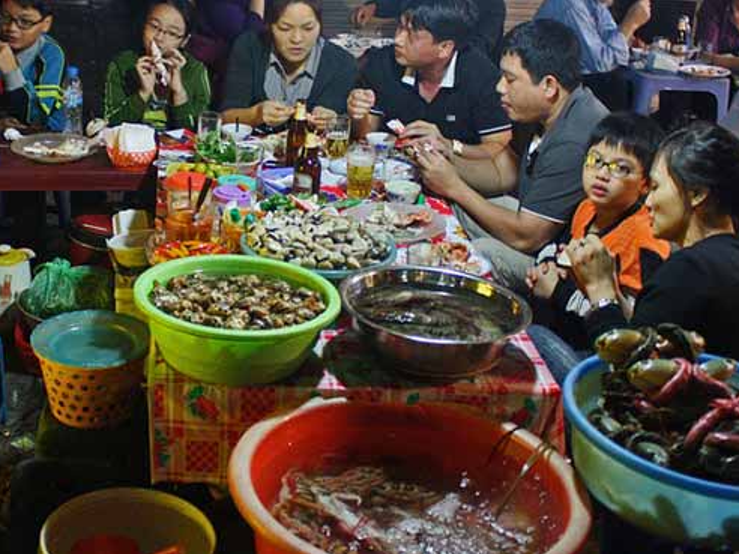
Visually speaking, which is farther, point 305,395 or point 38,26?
point 38,26

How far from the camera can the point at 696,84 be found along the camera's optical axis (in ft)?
23.2

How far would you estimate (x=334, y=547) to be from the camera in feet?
6.52

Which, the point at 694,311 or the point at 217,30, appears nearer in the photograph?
the point at 694,311

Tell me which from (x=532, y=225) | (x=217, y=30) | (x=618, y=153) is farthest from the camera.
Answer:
(x=217, y=30)

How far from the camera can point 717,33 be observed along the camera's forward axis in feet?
25.6

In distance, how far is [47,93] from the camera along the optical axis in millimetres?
5353

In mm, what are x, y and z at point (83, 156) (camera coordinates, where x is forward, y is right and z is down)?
(4568, -1395, -588)

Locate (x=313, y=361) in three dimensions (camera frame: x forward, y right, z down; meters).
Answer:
(2.57, -0.15, 0.22)

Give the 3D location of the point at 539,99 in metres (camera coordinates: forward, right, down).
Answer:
(4.62, 0.79, -0.83)

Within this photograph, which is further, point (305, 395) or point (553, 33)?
point (553, 33)

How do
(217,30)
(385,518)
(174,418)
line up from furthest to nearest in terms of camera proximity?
(217,30)
(174,418)
(385,518)

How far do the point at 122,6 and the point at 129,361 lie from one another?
11.3 ft

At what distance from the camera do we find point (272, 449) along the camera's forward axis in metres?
2.16

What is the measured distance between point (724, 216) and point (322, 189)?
65.7 inches

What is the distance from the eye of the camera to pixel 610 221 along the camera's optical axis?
4.02 meters

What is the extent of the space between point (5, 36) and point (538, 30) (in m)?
2.94

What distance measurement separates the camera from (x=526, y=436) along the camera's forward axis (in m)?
2.20

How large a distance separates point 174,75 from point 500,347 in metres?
3.38

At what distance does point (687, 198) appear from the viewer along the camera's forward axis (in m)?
3.00

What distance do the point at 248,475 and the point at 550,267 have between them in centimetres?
228

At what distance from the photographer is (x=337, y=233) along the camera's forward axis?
3.03 m

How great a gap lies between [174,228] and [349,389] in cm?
120
